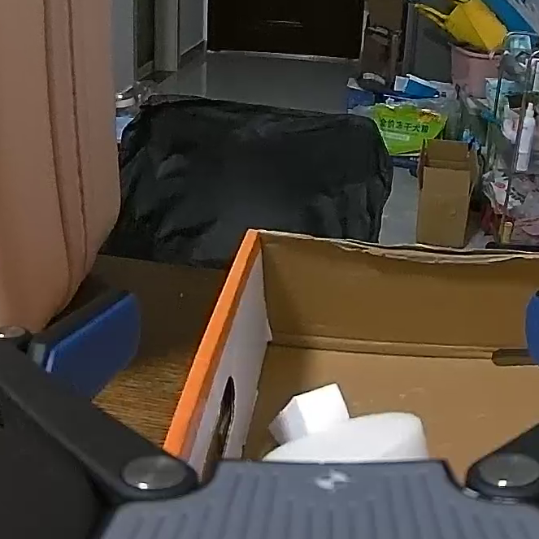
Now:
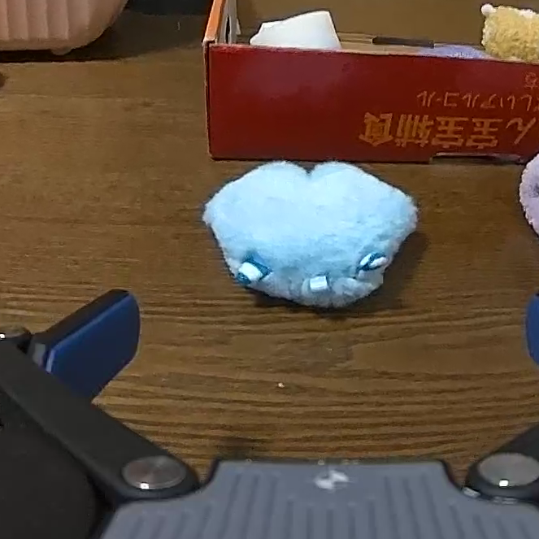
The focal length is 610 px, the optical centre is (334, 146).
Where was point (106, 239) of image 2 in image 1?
out of view
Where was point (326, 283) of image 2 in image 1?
out of view
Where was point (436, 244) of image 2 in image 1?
out of view
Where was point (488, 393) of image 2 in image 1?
out of view
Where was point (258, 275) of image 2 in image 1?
out of view
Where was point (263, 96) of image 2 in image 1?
out of view
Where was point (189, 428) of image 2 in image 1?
out of view
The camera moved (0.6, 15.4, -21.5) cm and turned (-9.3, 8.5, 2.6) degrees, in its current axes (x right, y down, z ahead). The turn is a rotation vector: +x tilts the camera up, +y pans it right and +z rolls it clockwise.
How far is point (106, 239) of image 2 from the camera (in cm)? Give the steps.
In image 1: out of view, so can't triangulate
Depth ≈ 27.2 cm
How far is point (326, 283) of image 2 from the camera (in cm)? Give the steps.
In image 1: out of view, so can't triangulate
Depth ≈ 23.0 cm
